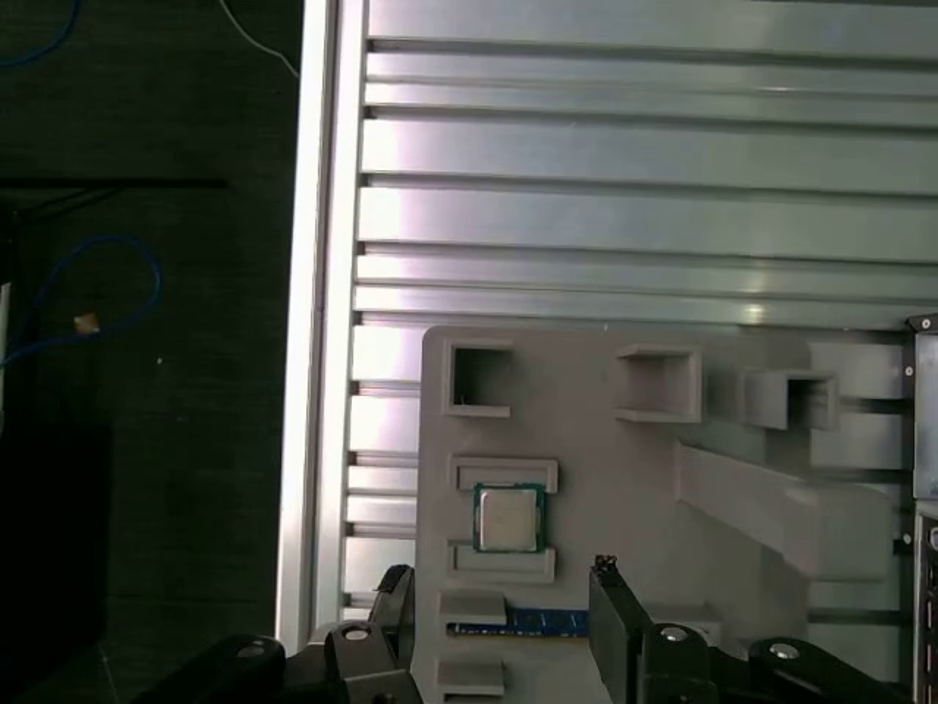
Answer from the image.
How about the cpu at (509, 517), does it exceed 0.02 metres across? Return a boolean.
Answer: true
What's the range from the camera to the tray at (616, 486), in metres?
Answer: approximately 0.320 metres
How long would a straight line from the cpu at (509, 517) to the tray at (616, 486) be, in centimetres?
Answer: approximately 6.3 centimetres
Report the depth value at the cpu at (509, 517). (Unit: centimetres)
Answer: approximately 30.5 centimetres
